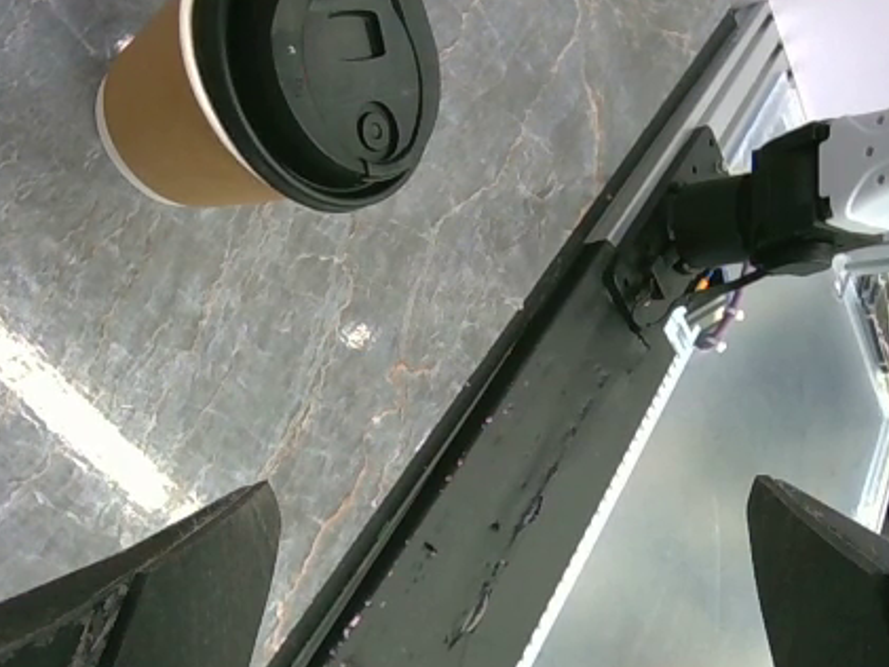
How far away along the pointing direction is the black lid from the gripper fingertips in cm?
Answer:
Approximately 15.6 centimeters.
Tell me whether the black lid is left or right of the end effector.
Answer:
Left.
